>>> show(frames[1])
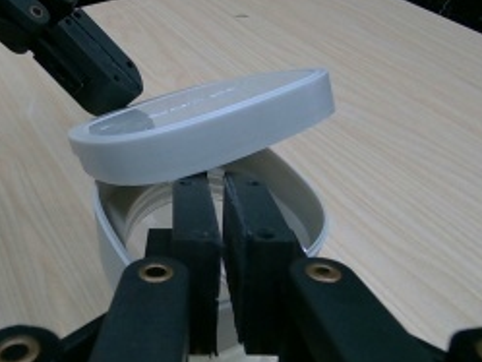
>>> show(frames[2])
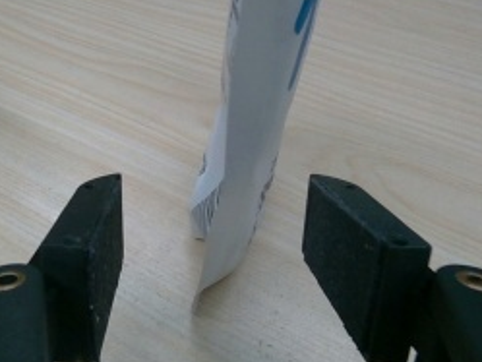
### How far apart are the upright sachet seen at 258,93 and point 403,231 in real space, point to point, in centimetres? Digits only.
3.8

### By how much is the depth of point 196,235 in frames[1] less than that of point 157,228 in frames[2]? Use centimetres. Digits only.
9.9

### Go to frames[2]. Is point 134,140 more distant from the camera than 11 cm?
yes

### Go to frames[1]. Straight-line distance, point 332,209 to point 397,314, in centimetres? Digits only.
7.7

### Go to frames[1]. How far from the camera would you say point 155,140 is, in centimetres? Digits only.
9.2

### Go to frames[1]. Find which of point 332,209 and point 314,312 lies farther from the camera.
point 332,209

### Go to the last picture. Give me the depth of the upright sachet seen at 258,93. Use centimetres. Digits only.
8.9

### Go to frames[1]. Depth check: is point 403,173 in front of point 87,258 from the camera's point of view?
no

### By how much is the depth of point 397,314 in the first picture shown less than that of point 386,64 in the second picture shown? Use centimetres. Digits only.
4.0

